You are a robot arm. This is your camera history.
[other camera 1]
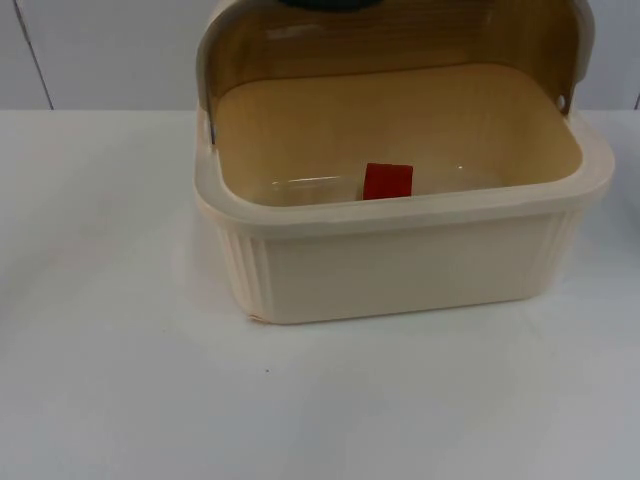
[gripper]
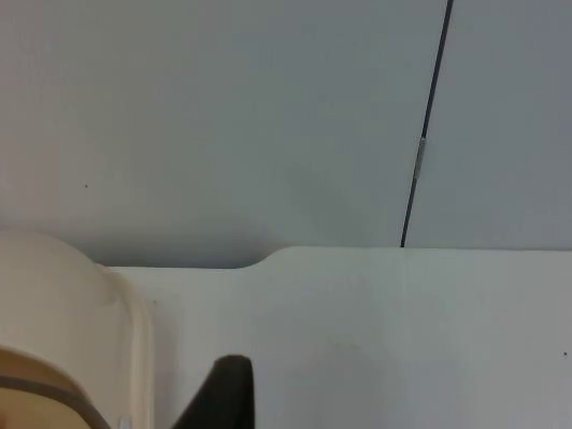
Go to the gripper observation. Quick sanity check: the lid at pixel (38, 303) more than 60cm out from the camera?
Nope
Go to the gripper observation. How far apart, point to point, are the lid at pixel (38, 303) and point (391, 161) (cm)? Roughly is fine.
It comes to 32cm.
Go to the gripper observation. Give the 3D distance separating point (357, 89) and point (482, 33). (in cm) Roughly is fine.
It's about 9cm.
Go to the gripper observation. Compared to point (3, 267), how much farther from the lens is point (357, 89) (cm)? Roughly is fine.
Point (357, 89) sits 16cm further back.
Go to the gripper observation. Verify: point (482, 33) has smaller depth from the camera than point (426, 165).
Yep
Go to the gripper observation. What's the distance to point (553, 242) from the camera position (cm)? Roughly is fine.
It's about 62cm away.
